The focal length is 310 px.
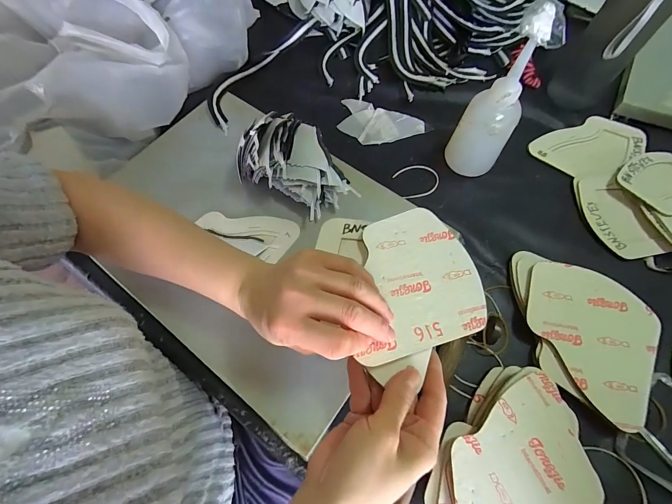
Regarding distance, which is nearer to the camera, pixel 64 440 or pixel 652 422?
pixel 64 440

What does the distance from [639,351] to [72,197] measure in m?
0.547

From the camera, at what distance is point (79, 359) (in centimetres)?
17.9

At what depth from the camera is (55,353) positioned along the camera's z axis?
17.2 cm

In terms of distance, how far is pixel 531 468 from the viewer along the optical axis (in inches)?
10.33

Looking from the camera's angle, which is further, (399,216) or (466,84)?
(466,84)

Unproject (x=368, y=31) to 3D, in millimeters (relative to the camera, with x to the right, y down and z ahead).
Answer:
(56, -375, 529)

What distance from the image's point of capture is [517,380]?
0.288m

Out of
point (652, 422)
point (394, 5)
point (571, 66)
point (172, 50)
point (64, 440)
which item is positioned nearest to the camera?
point (64, 440)

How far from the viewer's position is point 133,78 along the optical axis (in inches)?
14.41

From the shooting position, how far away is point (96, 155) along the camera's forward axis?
0.392m

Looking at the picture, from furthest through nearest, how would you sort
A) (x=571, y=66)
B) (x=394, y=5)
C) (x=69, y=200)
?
(x=394, y=5)
(x=571, y=66)
(x=69, y=200)

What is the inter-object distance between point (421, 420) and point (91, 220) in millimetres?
311

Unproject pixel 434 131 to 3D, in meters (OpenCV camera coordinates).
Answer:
(0.144, -0.176, 0.453)

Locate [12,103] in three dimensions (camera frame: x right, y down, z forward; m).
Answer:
(-0.343, -0.157, 0.331)

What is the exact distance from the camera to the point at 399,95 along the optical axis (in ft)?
1.572

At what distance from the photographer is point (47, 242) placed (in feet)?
0.803

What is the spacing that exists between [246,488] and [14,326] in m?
0.326

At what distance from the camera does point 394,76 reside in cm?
48.9

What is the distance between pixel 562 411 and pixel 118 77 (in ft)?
1.880

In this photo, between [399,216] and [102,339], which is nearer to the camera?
[102,339]

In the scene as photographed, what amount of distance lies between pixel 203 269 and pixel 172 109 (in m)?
0.278

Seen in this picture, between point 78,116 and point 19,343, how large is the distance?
0.330 m
